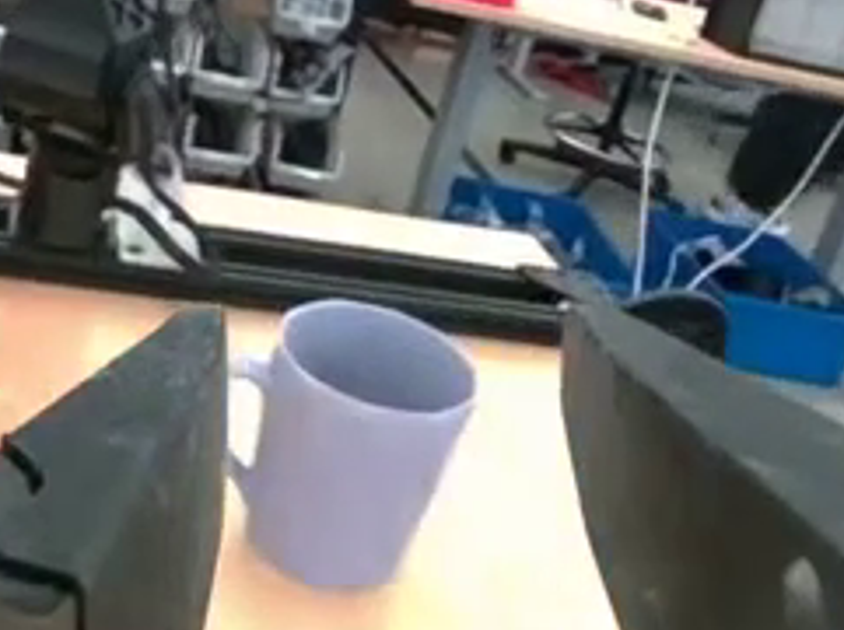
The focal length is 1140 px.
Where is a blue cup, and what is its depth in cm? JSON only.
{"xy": [365, 365], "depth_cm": 50.2}
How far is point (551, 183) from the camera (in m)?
3.582
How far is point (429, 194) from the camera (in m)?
2.839
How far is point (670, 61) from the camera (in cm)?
241.6
